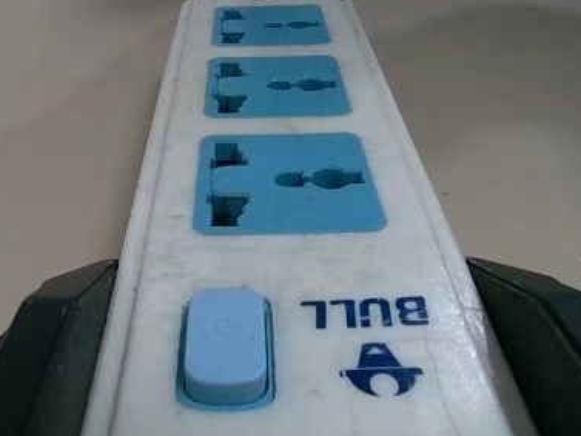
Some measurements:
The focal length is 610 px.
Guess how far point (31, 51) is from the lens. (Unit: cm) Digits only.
22.9

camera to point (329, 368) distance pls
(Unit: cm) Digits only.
7.7

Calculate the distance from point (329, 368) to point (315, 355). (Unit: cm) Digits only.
0.3

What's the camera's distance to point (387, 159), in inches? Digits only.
4.7

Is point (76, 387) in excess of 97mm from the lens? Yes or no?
no

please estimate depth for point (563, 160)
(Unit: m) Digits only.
0.173

